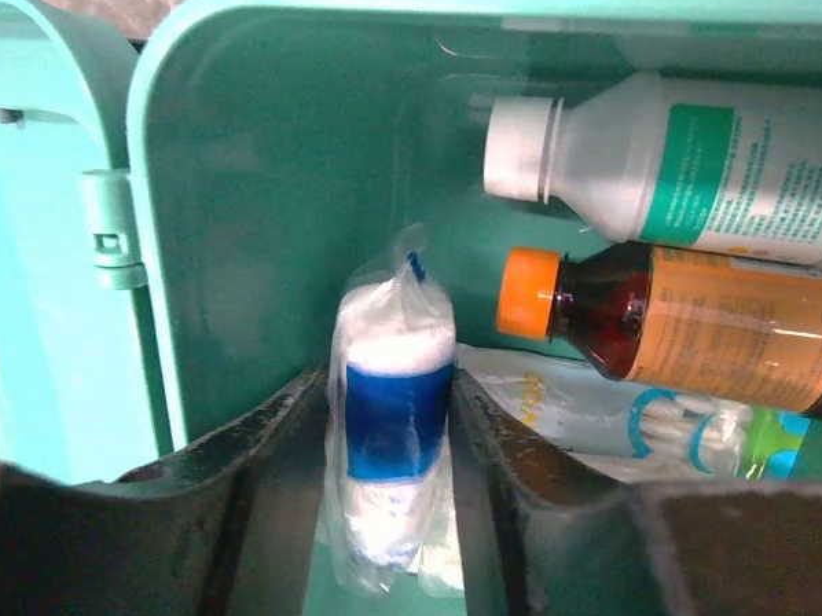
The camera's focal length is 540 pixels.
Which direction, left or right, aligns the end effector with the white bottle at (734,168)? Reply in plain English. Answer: Compared with the jaws, the white bottle at (734,168) is off to the right.
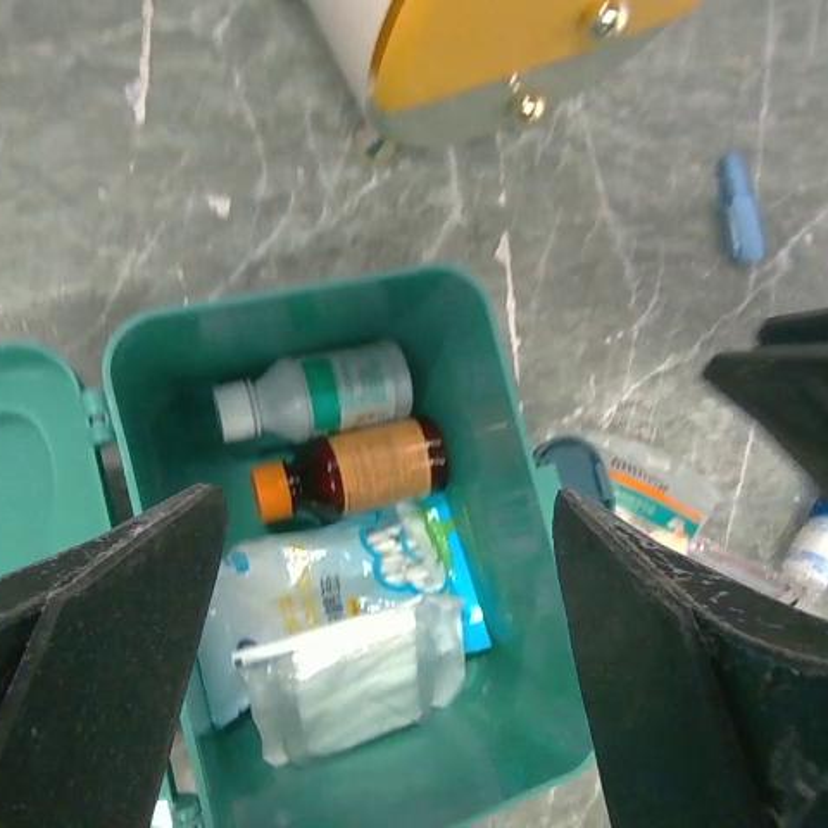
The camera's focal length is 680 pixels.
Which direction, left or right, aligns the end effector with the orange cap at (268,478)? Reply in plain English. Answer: Compared with the jaws, the orange cap at (268,478) is off to the left.
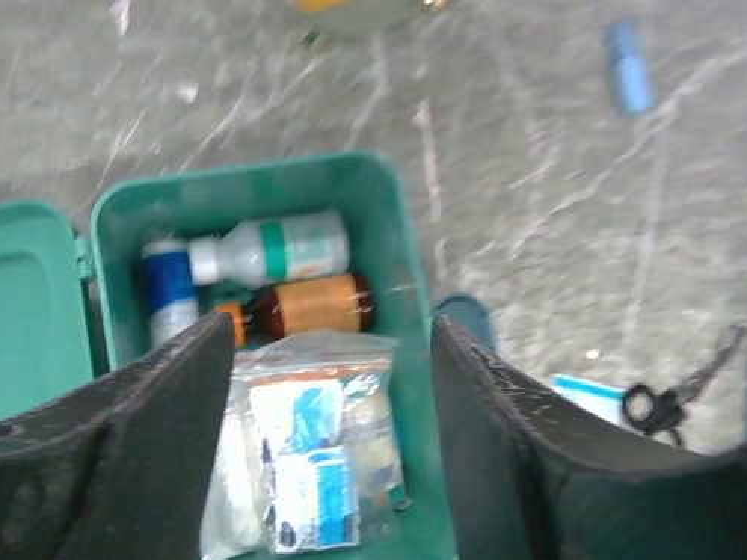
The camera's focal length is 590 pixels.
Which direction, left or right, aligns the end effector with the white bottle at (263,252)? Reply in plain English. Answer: Compared with the jaws, the white bottle at (263,252) is off to the left.
